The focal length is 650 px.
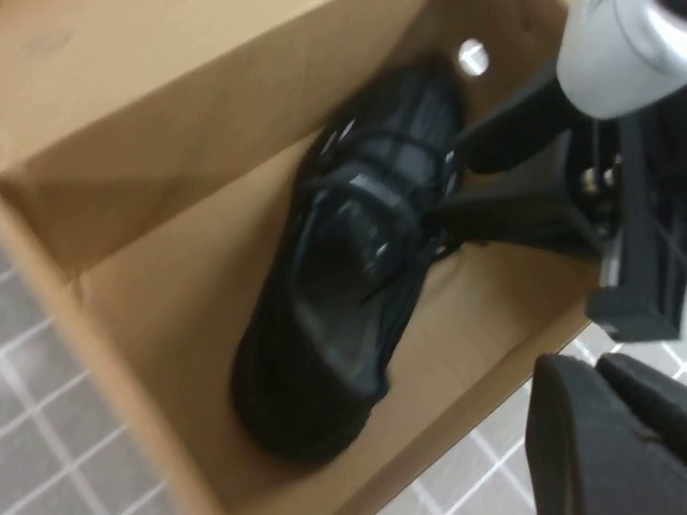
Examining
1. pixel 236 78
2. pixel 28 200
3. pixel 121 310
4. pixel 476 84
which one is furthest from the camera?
pixel 476 84

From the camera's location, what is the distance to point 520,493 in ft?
1.288

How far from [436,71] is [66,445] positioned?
0.336 meters

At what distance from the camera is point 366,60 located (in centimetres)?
42.9

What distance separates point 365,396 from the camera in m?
0.332

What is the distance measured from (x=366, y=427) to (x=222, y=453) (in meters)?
0.086

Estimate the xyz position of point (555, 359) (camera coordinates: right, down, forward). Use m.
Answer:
(0.036, 0.015, 0.109)

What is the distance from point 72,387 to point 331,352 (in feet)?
0.520

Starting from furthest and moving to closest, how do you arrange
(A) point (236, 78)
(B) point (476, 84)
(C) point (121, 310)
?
1. (B) point (476, 84)
2. (C) point (121, 310)
3. (A) point (236, 78)

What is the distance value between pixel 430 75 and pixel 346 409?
239 millimetres

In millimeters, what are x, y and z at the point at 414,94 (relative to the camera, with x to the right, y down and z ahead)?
(49, -116, 426)

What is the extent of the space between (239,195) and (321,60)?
0.105 metres

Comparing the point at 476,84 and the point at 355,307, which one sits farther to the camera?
the point at 476,84

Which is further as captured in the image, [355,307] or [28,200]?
[355,307]

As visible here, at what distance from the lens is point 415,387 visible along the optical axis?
406 mm

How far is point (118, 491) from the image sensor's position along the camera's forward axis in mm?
364

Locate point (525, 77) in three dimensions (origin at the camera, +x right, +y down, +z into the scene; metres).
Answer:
(0.122, -0.128, 0.431)

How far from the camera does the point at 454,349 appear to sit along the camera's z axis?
41.8cm

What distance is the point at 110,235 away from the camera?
388 mm

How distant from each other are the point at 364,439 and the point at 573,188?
0.226 metres

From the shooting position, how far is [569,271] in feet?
1.483

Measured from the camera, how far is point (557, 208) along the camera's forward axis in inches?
8.18
